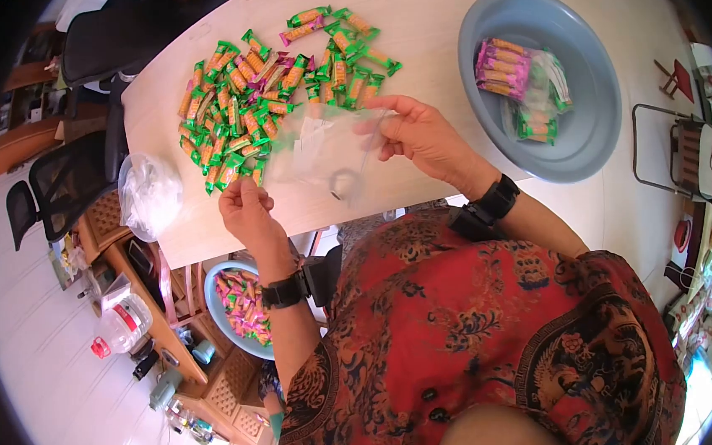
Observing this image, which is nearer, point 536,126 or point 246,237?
point 246,237

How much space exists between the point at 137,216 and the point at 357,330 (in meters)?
0.647

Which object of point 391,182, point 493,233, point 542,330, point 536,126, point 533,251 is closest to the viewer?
point 542,330

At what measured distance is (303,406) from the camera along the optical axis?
185 mm

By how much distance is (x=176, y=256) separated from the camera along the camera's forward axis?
585mm

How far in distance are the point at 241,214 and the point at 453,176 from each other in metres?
0.266

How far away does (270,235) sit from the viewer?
31.2 cm

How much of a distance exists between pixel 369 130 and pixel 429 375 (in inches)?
10.21

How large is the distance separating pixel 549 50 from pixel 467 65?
0.256 m

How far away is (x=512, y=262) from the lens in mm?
203

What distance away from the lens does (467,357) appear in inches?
6.61

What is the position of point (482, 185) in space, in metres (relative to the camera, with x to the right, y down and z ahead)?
(0.141, -0.043, 0.262)

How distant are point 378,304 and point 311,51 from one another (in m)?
0.448

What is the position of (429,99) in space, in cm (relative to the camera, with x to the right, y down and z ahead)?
(13.5, -23.2, 42.8)

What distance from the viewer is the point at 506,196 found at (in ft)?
0.842

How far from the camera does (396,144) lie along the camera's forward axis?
31.7cm

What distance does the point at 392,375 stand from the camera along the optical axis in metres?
0.164

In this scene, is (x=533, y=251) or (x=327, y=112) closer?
(x=533, y=251)

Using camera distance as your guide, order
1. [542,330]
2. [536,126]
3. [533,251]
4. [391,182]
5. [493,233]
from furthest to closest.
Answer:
[391,182] > [536,126] > [493,233] > [533,251] > [542,330]

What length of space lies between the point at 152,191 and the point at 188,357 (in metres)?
1.110

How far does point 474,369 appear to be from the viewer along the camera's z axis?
155 millimetres

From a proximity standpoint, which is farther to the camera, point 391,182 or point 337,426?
point 391,182

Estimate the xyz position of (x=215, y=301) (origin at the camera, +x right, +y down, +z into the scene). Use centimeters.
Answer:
(-57.1, 30.9, 89.1)
